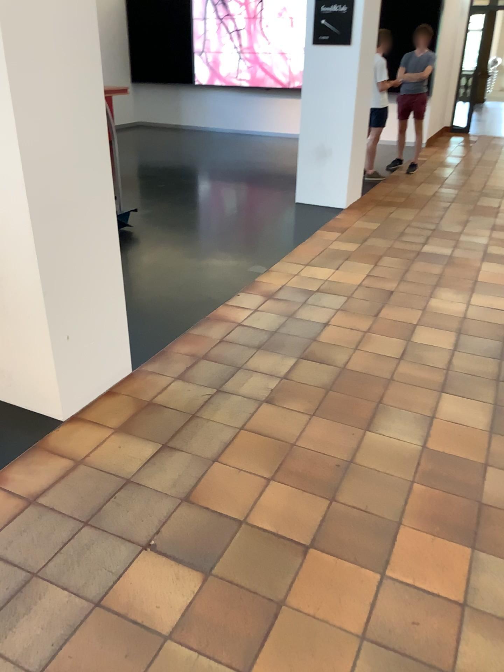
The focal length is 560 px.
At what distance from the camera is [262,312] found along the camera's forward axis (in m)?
3.66

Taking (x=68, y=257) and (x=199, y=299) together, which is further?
(x=199, y=299)

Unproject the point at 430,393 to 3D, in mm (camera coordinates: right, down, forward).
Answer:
(902, 327, 2811)

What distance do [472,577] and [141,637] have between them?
1.06 meters

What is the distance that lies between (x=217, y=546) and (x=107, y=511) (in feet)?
1.43

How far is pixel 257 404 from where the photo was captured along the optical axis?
8.85 ft

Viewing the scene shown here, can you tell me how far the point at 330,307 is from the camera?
3.75 m

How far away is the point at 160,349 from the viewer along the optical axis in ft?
10.4

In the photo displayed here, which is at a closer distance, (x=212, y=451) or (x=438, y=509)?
(x=438, y=509)

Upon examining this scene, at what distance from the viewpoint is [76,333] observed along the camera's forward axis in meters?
2.52

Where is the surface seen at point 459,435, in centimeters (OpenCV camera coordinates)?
(93, 48, 250)

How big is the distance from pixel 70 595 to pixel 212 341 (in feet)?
5.77

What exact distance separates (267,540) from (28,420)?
1272mm

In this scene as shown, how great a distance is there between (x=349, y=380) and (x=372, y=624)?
1.39 meters

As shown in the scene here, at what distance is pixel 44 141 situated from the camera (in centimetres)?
213

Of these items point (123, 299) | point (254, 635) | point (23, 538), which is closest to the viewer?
point (254, 635)

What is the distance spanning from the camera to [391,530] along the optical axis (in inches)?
78.6

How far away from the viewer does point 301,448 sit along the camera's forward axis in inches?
94.3

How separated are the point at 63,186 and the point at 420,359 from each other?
205 centimetres

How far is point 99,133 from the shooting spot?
240 centimetres

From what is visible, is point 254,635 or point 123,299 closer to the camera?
point 254,635

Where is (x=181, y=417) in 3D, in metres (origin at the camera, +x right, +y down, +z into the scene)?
(-0.32, 0.41, 2.59)

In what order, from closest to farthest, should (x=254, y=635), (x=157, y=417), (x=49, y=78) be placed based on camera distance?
(x=254, y=635)
(x=49, y=78)
(x=157, y=417)
